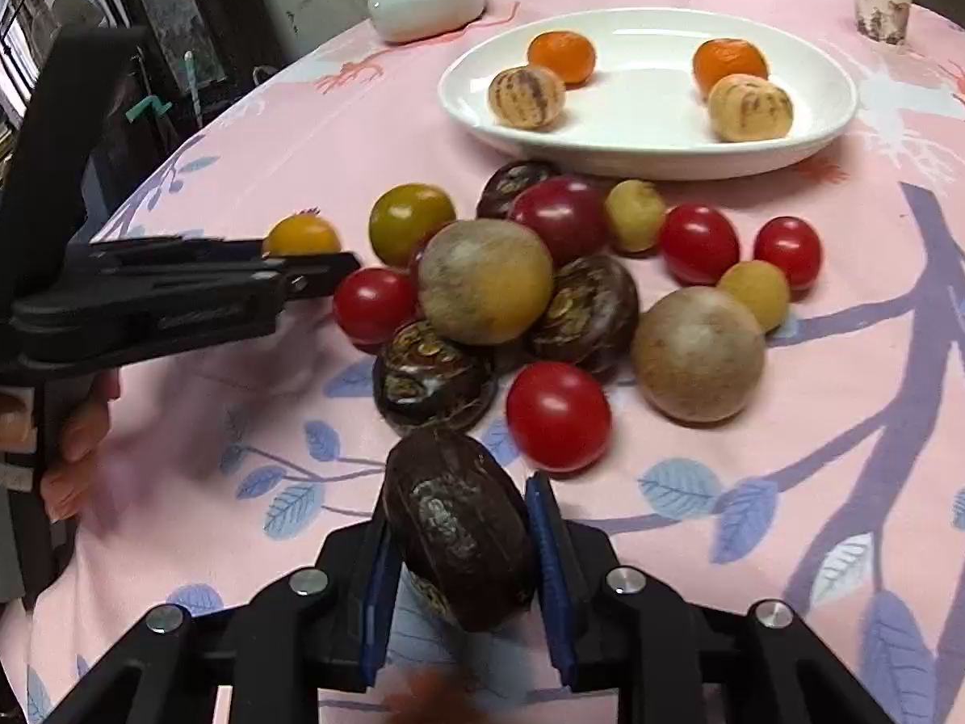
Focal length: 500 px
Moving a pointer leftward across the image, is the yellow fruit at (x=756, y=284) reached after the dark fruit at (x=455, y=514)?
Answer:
no
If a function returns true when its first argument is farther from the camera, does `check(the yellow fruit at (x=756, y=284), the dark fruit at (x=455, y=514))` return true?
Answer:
yes
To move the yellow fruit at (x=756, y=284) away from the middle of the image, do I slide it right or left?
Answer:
right
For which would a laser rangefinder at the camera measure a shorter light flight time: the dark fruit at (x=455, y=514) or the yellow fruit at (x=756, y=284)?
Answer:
the dark fruit
